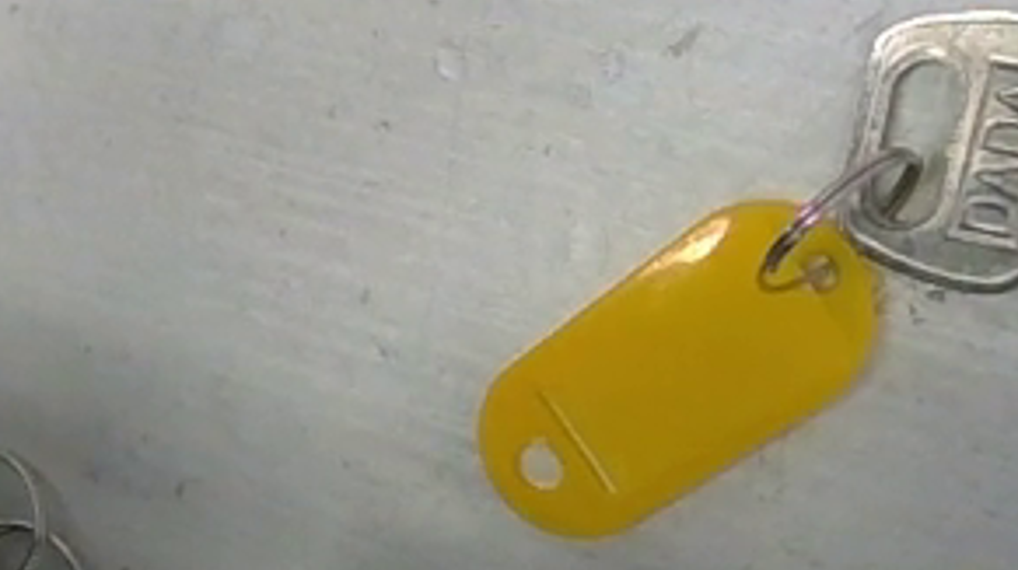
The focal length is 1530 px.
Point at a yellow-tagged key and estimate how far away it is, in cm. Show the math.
Location: (711, 351)
Edge pixels: (496, 483), (856, 254)
Apparent size = √((856 - 496)² + (483 - 254)²) = 427 px
Physical size ≈ 4.8 cm
Depth = focal length × physical size / apparent size = 1530 × 4.8 / 427 = 17.2 cm
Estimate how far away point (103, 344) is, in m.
0.201
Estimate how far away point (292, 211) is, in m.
0.179
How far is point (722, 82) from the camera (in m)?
0.150
